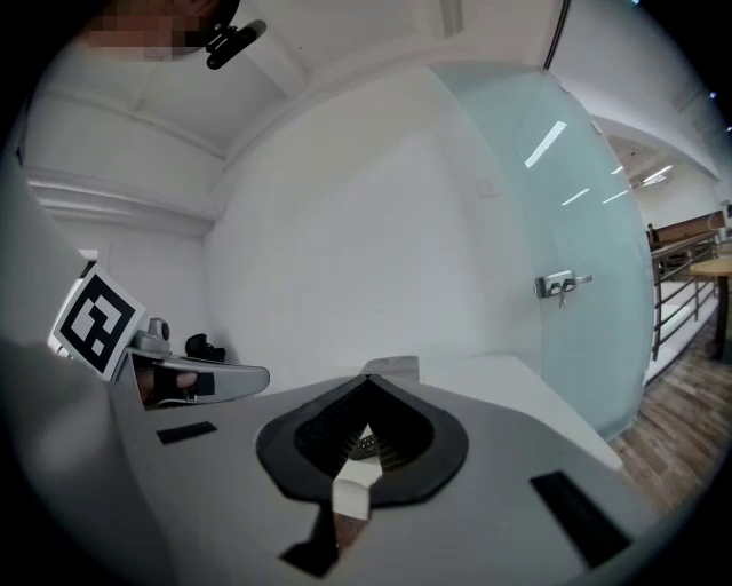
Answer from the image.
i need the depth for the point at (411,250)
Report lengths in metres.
0.706 m.
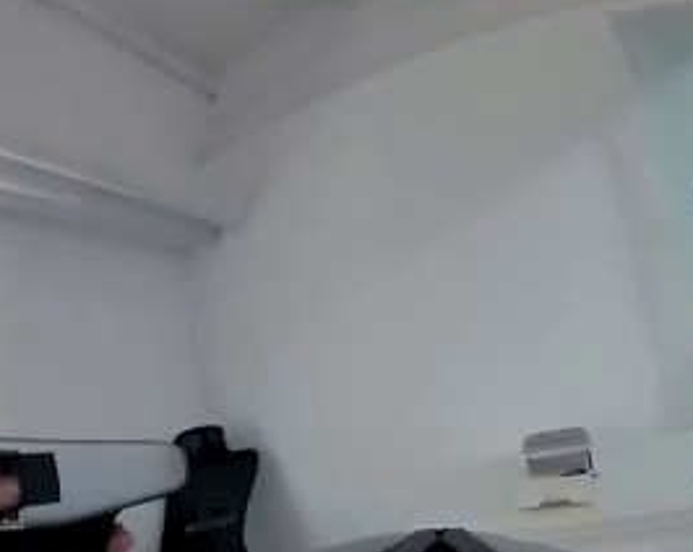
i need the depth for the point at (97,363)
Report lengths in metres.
1.717 m.
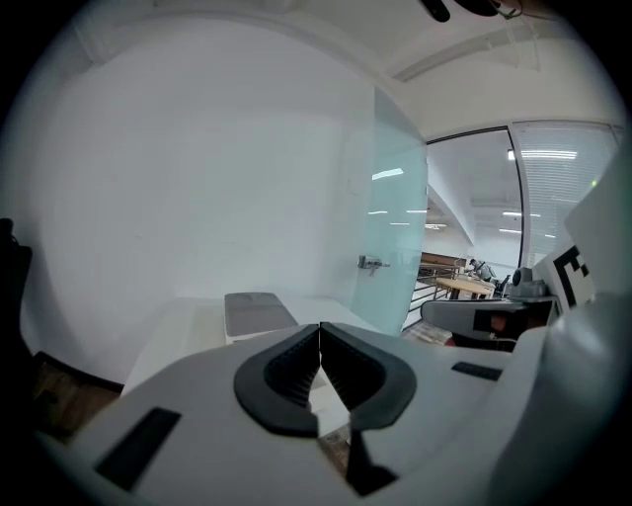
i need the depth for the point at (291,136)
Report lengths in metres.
0.636 m.
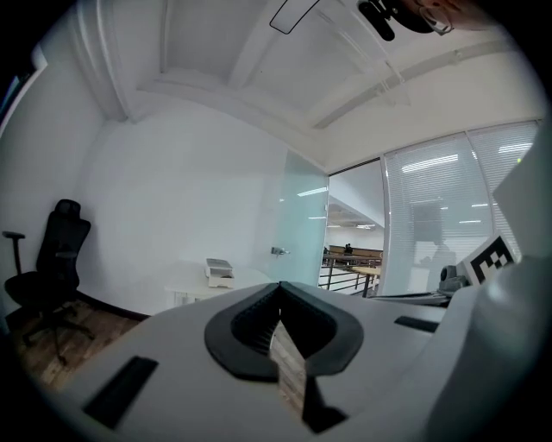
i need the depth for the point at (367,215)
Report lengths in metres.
3.180 m.
